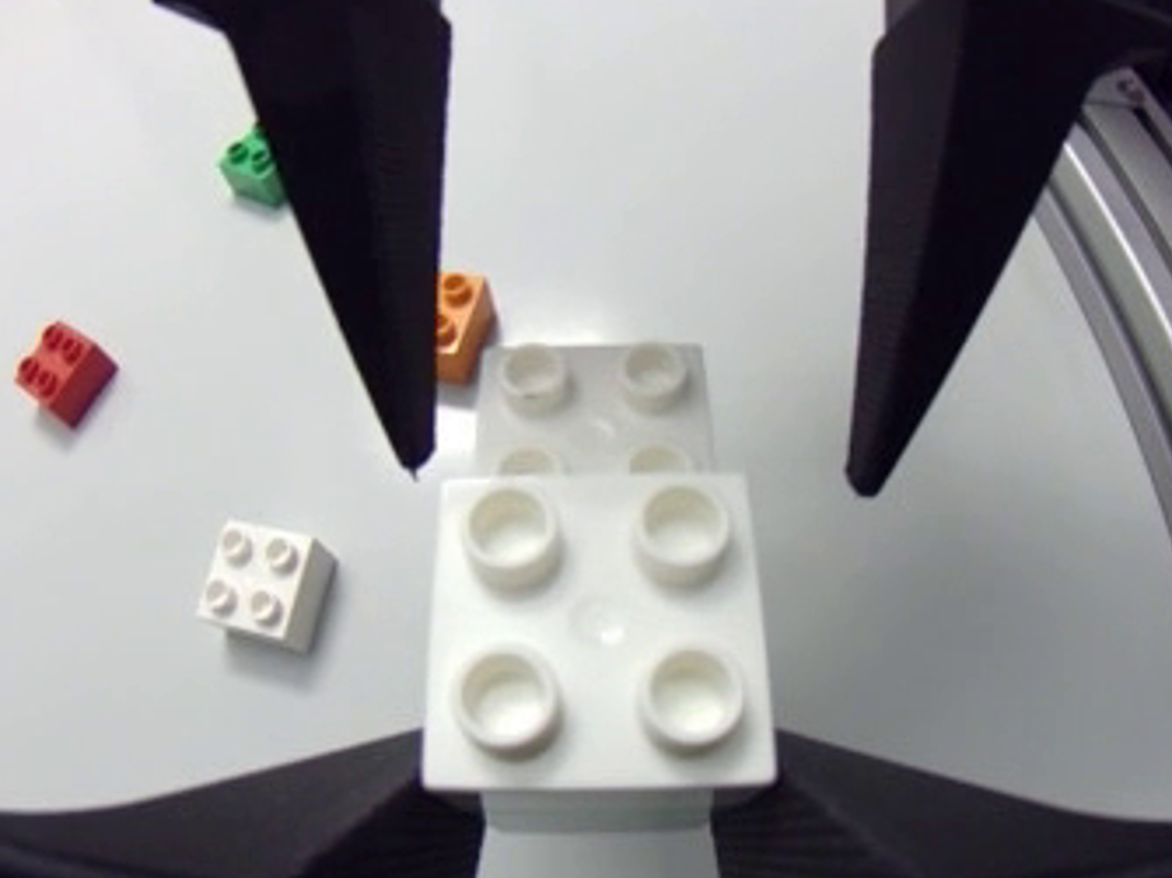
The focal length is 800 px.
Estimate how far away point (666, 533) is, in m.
0.08
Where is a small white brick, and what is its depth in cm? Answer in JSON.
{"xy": [267, 578], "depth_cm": 21.4}
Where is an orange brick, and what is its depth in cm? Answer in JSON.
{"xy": [463, 288], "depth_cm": 24.2}
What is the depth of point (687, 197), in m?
0.28
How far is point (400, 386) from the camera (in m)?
0.11
